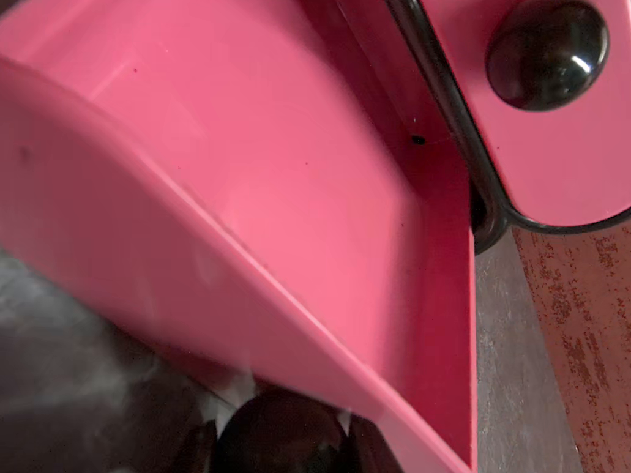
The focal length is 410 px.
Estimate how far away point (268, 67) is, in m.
0.145
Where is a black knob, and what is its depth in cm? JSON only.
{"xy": [551, 41], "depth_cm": 11.0}
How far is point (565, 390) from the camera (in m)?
0.642
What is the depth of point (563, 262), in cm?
64.8
